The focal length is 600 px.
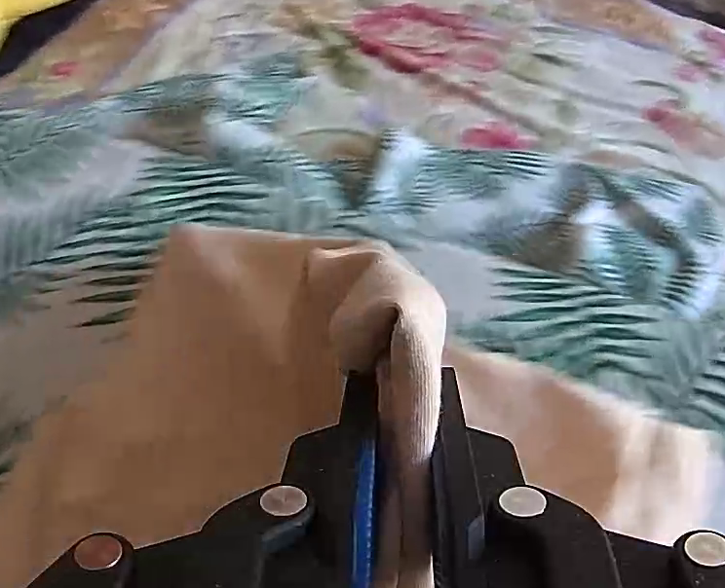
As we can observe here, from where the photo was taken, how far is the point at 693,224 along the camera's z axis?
0.626 meters

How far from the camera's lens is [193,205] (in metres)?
0.277

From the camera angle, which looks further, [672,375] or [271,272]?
[672,375]

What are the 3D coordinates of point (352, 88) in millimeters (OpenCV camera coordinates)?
(-16, -273, 773)

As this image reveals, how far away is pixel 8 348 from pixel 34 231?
64mm

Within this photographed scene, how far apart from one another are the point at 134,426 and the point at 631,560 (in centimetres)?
15.8

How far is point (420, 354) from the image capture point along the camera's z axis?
0.317 feet

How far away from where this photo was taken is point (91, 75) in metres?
0.750

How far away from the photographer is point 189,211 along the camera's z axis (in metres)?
0.273

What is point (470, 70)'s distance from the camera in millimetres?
820

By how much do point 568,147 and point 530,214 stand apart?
6.57 inches

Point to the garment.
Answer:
(395, 320)

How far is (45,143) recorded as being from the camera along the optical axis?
296 millimetres

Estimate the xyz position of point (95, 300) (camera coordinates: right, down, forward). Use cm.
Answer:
(-11.1, 0.5, 23.4)

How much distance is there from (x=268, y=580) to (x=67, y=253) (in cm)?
22.5

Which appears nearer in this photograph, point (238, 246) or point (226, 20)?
point (238, 246)

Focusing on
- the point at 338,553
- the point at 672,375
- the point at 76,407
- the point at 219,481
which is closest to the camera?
the point at 338,553

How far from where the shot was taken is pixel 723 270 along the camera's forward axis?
0.590 m
